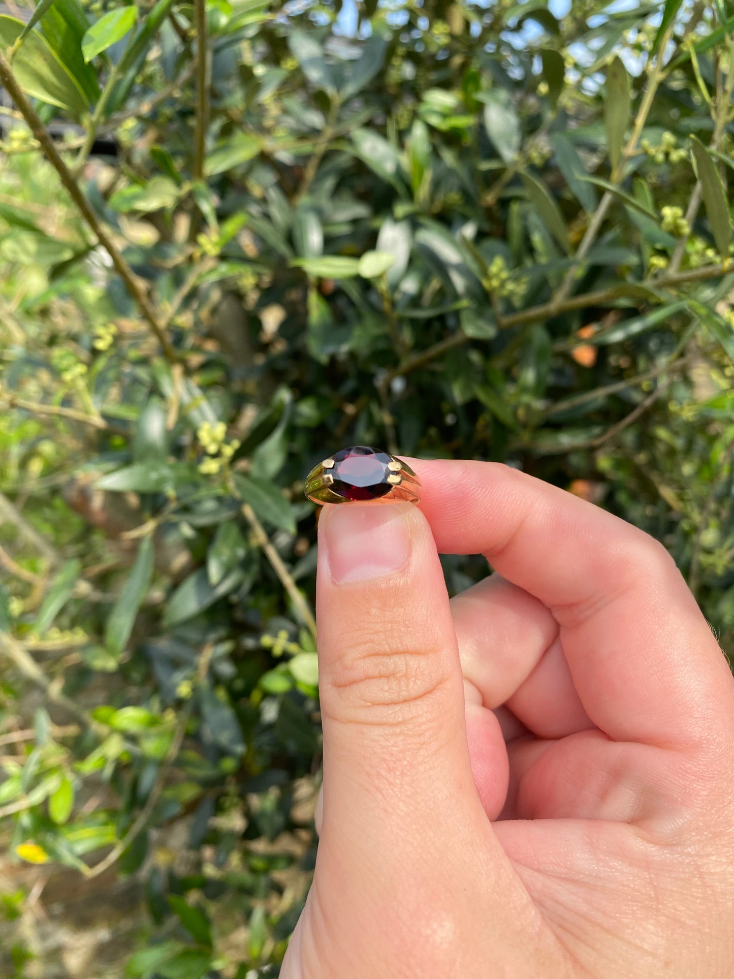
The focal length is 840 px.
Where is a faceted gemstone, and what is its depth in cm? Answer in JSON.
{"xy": [361, 473], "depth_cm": 14.2}
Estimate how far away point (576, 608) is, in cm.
19.7
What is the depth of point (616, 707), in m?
0.183
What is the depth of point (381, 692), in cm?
15.2
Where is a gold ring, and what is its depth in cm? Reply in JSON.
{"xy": [362, 478], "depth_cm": 14.2}
